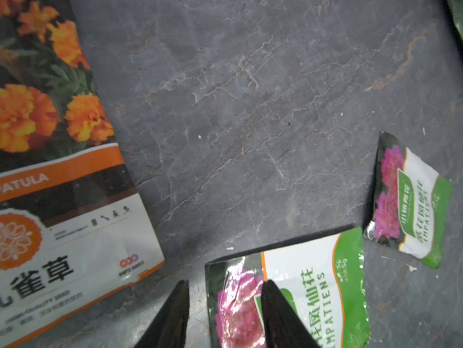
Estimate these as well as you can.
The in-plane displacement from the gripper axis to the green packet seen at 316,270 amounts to 7.5cm to the right and 4.8cm down.
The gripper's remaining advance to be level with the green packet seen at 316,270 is 4.7cm.
